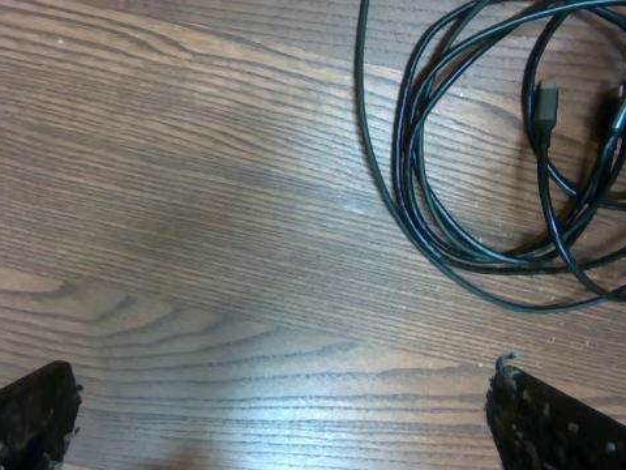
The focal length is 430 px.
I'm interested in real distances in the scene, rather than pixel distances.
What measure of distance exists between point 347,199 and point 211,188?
0.081m

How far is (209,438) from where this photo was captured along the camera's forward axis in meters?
0.272

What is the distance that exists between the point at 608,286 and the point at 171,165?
0.923 ft

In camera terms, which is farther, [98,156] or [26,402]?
[98,156]

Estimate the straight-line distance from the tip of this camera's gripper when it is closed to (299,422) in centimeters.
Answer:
20.1

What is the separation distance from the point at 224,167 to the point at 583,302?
0.235 meters

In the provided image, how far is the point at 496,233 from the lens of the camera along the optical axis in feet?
0.875

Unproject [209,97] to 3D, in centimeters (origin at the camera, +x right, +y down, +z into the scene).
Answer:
(-6.1, -8.0, 24.3)

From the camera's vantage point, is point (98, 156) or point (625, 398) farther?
point (625, 398)

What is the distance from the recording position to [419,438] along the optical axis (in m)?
0.283

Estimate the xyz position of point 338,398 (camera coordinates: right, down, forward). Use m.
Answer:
(0.016, 0.106, 0.275)

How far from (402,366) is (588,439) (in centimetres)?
21.3

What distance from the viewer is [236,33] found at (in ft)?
0.785

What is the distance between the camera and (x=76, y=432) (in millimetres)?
265

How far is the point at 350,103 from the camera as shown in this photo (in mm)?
250

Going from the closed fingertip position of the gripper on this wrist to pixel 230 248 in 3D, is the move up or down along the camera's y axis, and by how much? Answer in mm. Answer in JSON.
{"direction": "up", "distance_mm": 26}

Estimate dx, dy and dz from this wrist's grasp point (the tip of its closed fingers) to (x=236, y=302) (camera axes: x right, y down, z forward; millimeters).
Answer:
(-40, 8, 166)

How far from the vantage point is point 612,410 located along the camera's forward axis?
28.9 centimetres

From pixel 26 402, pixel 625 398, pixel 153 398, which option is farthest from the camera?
pixel 625 398

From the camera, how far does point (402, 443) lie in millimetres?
282

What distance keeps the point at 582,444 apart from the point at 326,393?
8.60 inches

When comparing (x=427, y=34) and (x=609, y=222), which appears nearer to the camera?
(x=427, y=34)

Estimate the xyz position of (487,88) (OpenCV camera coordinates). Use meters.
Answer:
(0.102, -0.086, 0.254)

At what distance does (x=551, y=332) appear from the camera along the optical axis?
0.278m

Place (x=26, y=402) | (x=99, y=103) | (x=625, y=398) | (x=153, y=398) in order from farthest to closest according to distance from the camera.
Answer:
(x=625, y=398) > (x=153, y=398) > (x=99, y=103) > (x=26, y=402)

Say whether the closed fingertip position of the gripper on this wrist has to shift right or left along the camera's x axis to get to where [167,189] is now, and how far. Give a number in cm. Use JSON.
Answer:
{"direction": "left", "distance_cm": 8.0}

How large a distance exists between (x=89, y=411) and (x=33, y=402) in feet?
0.739
